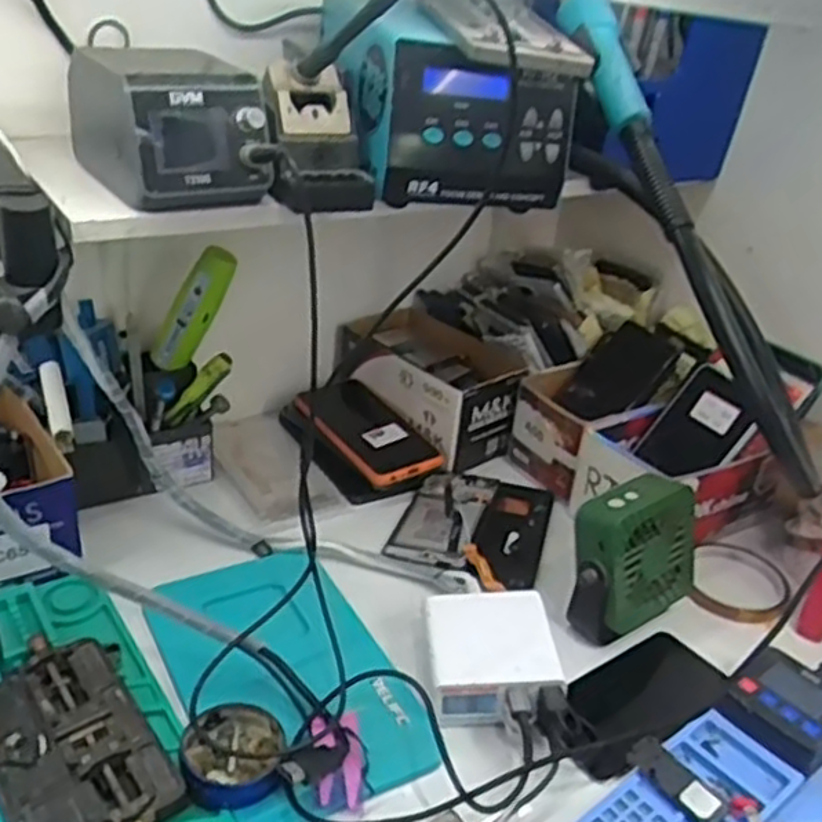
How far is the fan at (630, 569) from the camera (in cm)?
65.7
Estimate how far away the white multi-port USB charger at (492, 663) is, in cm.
59.7
